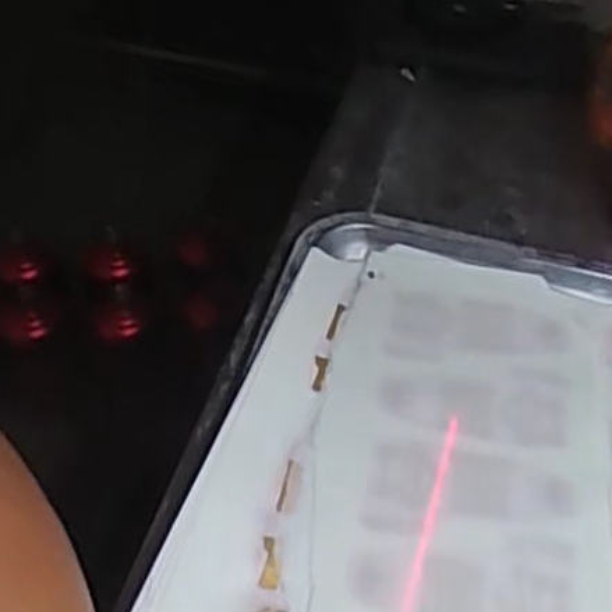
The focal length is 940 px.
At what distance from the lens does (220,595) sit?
0.361 m

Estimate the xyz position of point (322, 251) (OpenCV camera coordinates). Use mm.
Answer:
(10, -29, 501)

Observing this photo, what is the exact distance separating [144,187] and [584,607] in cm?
100.3

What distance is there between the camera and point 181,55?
125.0 centimetres

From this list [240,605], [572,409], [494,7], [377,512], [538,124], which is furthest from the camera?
[494,7]

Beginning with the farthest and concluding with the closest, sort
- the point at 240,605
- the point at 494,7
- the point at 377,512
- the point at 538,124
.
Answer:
1. the point at 494,7
2. the point at 538,124
3. the point at 377,512
4. the point at 240,605

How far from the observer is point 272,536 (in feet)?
1.259

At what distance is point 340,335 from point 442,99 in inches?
9.85

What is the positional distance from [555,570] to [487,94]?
1.224ft

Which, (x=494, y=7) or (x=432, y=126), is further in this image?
(x=494, y=7)

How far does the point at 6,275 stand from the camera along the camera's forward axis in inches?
46.64

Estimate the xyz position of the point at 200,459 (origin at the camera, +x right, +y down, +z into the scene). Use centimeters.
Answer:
(-4.4, 6.5, 40.5)

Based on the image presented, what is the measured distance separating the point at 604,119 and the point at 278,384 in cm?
32.7

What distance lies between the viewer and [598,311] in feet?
1.607

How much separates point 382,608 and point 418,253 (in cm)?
20.8

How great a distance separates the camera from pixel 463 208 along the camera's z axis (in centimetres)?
57.2

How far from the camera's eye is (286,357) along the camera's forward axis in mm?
443

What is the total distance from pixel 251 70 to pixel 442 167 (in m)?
0.617

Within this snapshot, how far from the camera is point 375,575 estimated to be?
37.8 centimetres

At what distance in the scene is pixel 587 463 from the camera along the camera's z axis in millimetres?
421

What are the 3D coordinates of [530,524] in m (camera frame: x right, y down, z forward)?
(0.097, 0.094, 0.397)

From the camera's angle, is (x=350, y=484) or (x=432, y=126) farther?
(x=432, y=126)

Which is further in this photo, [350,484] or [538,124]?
[538,124]
